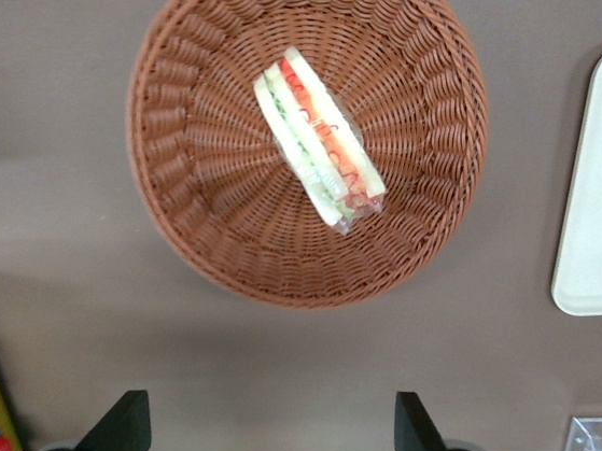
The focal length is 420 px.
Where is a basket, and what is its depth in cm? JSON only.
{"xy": [221, 193], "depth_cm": 40.3}
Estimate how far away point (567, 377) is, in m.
0.489
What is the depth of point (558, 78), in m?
0.366
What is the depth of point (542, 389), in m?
0.497
